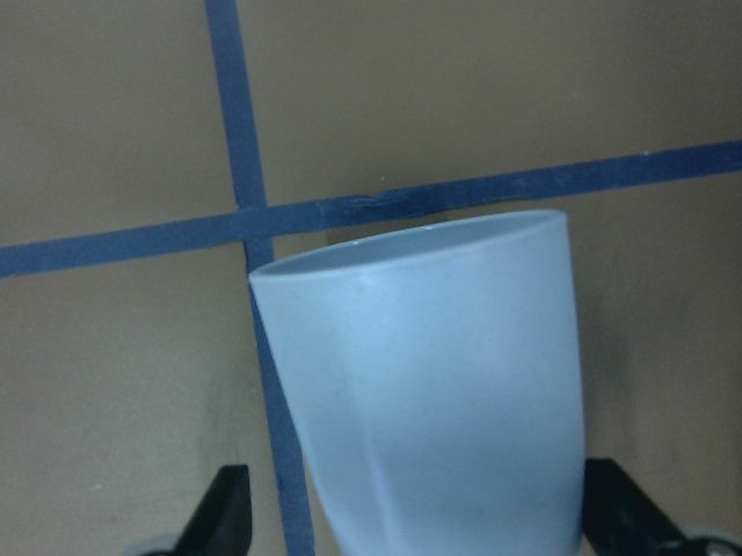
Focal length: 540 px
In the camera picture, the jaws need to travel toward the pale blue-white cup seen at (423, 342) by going up.
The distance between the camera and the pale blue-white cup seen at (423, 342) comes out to 124 millimetres.
